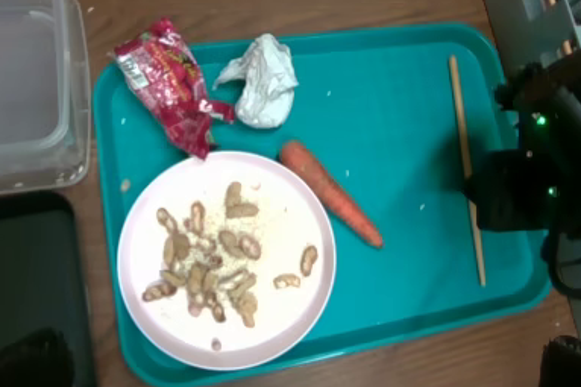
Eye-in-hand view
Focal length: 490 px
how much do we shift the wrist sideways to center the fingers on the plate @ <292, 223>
1.6 cm to the left

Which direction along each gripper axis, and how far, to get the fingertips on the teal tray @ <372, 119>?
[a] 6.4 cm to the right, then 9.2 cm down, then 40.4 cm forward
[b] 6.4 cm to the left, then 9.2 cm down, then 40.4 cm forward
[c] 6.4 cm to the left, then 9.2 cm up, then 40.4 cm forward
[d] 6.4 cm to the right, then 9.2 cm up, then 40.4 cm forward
[a] 6.4 cm to the right, then 9.2 cm down, then 40.4 cm forward

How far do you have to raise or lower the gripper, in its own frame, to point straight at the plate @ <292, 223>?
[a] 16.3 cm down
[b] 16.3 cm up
[a] 16.3 cm down

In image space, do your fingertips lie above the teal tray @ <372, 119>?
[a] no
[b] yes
[a] no

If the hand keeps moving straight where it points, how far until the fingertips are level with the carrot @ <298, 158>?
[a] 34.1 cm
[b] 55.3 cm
[a] 34.1 cm

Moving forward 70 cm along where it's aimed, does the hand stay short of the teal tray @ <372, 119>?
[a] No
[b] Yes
[a] No

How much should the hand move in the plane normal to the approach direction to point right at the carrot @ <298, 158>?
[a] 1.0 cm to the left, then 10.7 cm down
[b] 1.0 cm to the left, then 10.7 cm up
[a] 1.0 cm to the left, then 10.7 cm down

